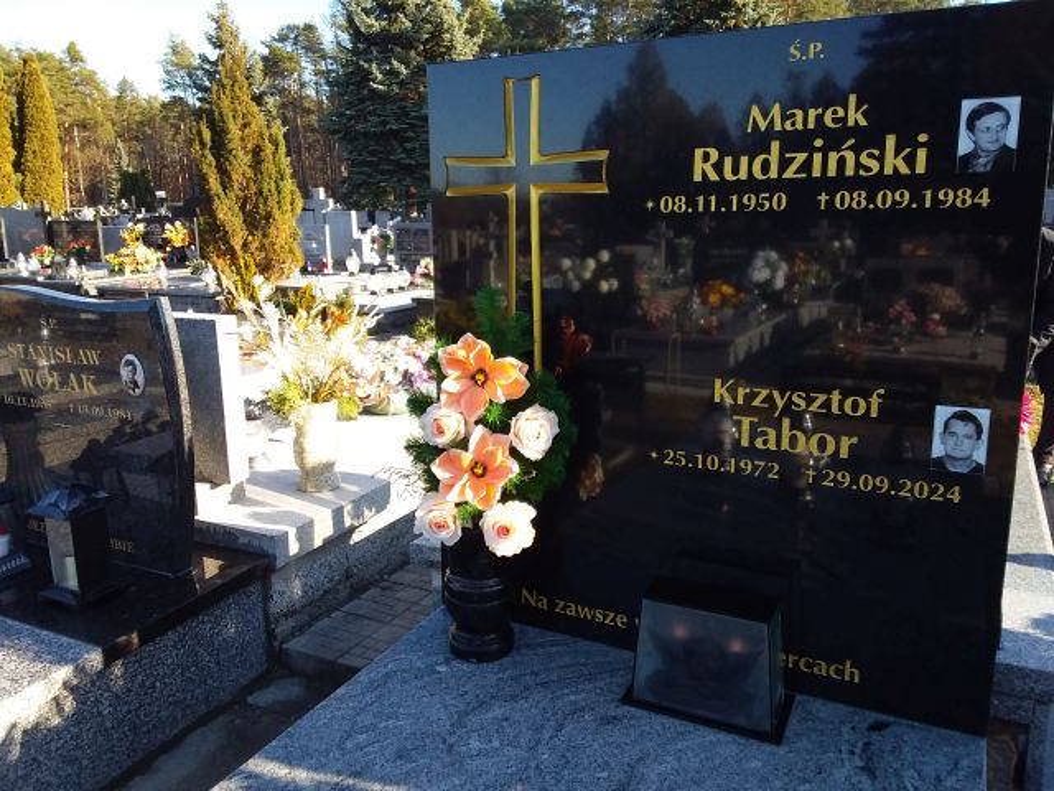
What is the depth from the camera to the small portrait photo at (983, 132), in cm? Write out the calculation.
Edge pixels: (987, 99), (987, 174)
Real span parallel to the image plane ~ 12.2 cm
Apparent span = 174 - 99 = 75 px
Focal length ~ 850 px
Depth = focal length * real span / apparent span = 850 * 12.2 / 75 = 138.3 cm
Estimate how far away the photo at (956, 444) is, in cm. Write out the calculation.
Edge pixels: (959, 407), (959, 474)
Real span parallel to the image plane ~ 11.7 cm
Apparent span = 474 - 407 = 67 px
Depth = focal length * real span / apparent span = 850 * 11.7 / 67 = 148.4 cm
